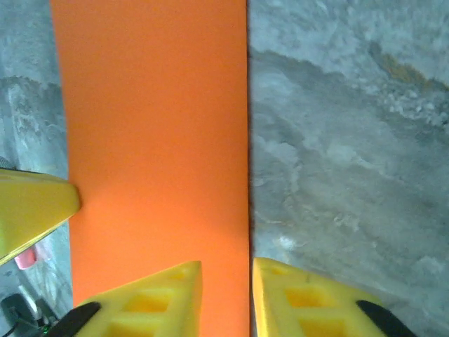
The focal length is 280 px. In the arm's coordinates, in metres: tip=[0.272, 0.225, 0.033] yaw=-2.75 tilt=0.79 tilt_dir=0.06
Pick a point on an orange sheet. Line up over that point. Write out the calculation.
Orange sheet: at (153, 70)
Where the gripper would land: (264, 250)
Offset right in the image ~ -0.054 m
Offset up in the image ~ 0.072 m
Image right, in the arm's axes = (cos(yaw), sin(yaw)) = (cos(-2.75), sin(-2.75)) = (-0.924, -0.382)
Image up, in the arm's axes = (-sin(yaw), cos(yaw)) = (0.382, -0.924)
Move = offset right * image right + offset up * image up = -0.054 * (-0.924, -0.382) + 0.072 * (0.382, -0.924) = (0.077, -0.046) m
New position = tip + move = (0.272, 0.225) + (0.077, -0.046) = (0.349, 0.179) m
Length of the move = sqrt(0.077**2 + (-0.046)**2) = 0.090 m
Lined up before the move (within 0.02 m)? 0.090 >= 0.02, so no
